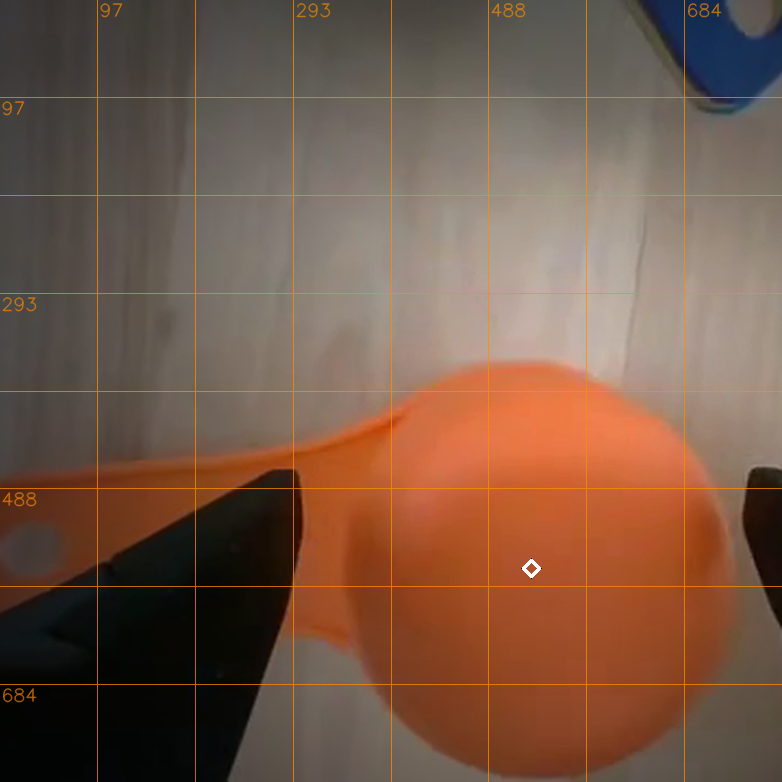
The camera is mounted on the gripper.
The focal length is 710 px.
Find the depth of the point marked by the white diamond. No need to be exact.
~10 cm.
